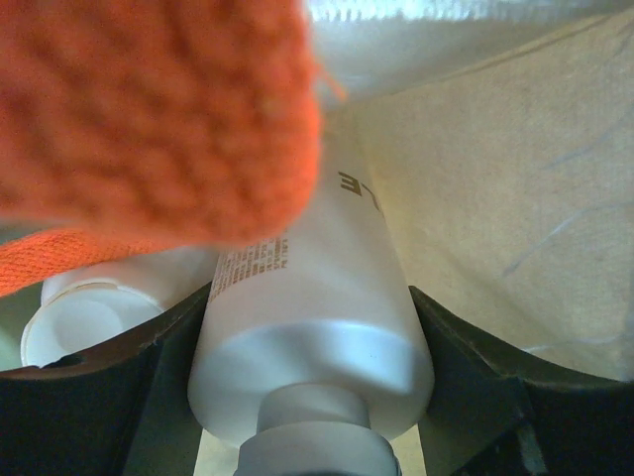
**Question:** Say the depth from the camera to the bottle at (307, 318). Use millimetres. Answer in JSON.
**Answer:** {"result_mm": 86}

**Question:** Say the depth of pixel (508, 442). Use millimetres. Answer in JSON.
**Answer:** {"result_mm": 63}

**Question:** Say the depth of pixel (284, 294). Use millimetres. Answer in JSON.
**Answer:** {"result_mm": 92}

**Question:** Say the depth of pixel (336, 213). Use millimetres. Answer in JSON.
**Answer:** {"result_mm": 120}

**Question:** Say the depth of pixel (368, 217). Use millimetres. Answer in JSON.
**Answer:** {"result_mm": 129}

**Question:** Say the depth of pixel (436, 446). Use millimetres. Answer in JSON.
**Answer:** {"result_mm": 99}

